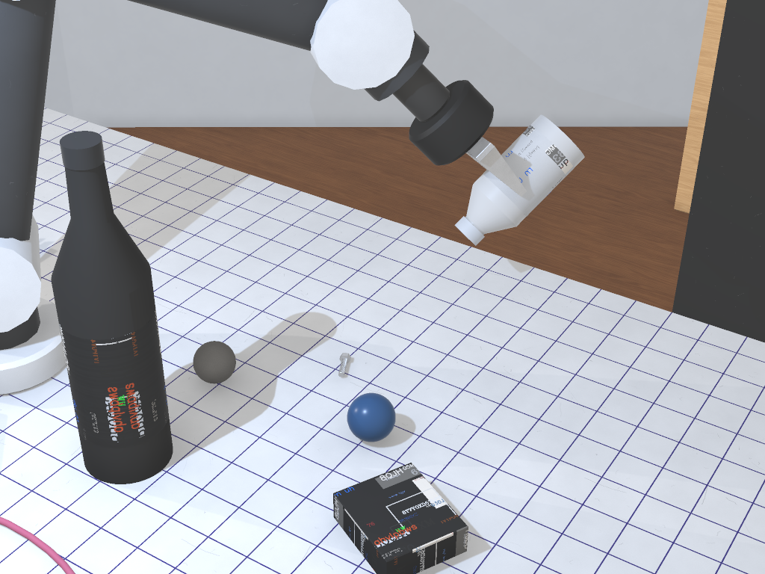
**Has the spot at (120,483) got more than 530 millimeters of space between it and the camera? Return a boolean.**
true

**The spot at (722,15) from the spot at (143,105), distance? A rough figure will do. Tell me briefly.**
They're about 1567 millimeters apart.

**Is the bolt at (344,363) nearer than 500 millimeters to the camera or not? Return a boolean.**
false

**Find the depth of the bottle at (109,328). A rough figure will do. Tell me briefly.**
Approximately 883 millimeters.

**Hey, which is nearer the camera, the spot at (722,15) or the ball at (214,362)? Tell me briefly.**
It looks like the ball at (214,362) is nearer.

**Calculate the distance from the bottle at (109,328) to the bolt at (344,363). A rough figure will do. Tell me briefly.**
Looks like 279 millimeters.

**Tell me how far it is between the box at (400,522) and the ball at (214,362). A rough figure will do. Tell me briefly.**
About 260 millimeters apart.

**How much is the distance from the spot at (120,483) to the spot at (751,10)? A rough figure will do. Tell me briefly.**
Around 1551 millimeters.

